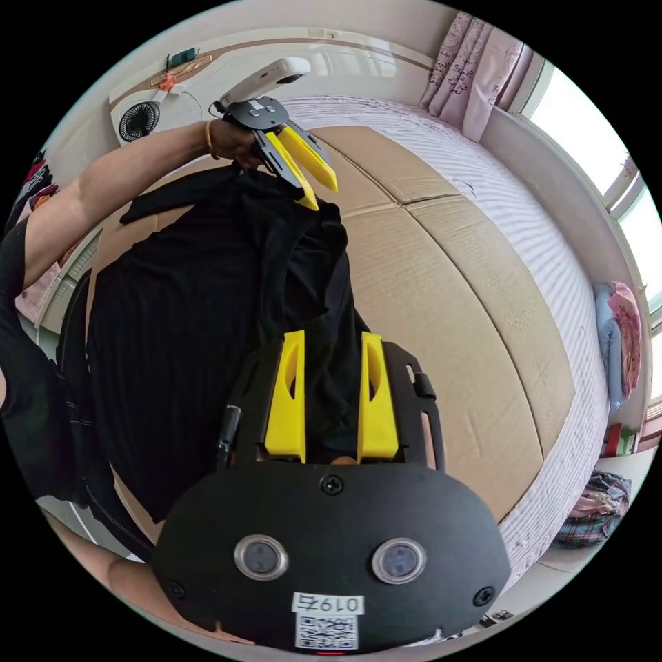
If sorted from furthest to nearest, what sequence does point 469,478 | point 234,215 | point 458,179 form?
point 458,179 → point 234,215 → point 469,478

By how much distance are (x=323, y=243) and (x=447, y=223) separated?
1.056ft

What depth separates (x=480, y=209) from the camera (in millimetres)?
414

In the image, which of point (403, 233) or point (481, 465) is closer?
point (481, 465)

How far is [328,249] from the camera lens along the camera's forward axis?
0.962 feet

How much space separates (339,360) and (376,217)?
0.308 meters

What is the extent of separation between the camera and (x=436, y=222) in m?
0.369

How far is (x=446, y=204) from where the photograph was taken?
1.301 ft

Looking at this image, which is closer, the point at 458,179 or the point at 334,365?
the point at 334,365

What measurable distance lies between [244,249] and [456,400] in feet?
1.393

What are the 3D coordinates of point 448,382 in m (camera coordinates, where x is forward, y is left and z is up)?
(0.267, -0.183, -0.074)

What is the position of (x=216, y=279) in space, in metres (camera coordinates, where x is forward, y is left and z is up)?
(0.271, 0.186, 0.089)

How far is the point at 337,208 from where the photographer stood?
0.309 m

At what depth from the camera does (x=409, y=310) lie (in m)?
0.295

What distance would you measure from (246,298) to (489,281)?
0.485 meters

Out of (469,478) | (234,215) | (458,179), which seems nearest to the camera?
(469,478)

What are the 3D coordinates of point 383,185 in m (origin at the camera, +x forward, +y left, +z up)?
(0.390, -0.129, 0.375)

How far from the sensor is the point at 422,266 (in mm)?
325

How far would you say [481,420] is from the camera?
253 millimetres

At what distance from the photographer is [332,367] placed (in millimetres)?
234

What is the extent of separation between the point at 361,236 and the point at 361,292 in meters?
0.123

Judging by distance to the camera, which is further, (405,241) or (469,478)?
(405,241)

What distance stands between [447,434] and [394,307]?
0.216m
